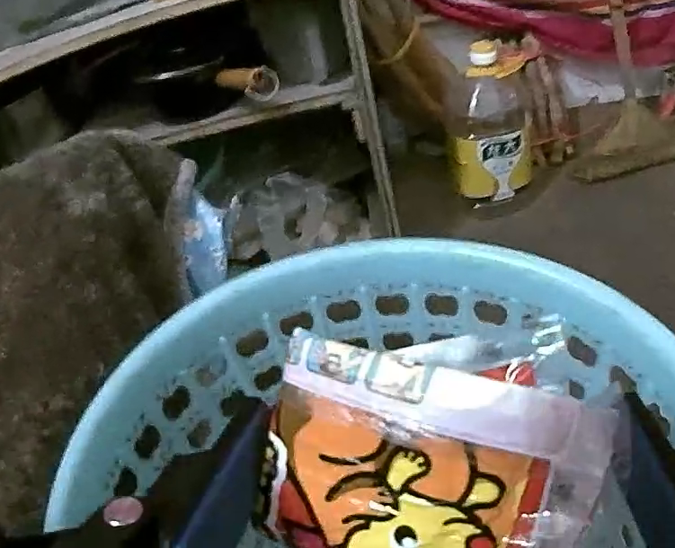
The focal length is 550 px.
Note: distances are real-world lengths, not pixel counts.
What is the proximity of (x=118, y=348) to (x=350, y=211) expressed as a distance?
77.8 cm

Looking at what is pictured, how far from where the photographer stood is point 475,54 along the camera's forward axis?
90.0cm

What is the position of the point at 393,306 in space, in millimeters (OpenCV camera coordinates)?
(26, 15, 260)

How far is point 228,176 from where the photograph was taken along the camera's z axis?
0.996 meters

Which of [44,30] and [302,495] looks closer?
[302,495]

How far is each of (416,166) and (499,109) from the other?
0.908 feet

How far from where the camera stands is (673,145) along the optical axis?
41.35 inches

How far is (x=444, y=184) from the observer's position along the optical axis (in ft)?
3.729

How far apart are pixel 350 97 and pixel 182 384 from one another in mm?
615

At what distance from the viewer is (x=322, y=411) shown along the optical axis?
0.105 metres

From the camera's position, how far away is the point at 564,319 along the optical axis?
0.216 meters

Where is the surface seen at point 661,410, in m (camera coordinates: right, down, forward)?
(0.120, 0.054, 0.179)

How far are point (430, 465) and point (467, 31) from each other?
1.157 m

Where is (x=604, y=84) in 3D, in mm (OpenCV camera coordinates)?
(619, -451, 1143)

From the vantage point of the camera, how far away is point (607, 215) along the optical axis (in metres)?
0.978

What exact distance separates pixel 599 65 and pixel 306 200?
759 millimetres

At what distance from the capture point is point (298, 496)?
10.3 centimetres

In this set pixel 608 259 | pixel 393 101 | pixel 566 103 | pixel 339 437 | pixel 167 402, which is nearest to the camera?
pixel 339 437

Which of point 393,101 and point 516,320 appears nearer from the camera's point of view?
point 516,320

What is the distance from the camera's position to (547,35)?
1.076 metres

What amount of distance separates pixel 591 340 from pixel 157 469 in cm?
19.4

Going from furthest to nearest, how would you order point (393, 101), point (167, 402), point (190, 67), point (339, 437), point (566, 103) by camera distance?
point (566, 103), point (393, 101), point (190, 67), point (167, 402), point (339, 437)

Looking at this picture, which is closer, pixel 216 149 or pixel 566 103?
pixel 216 149
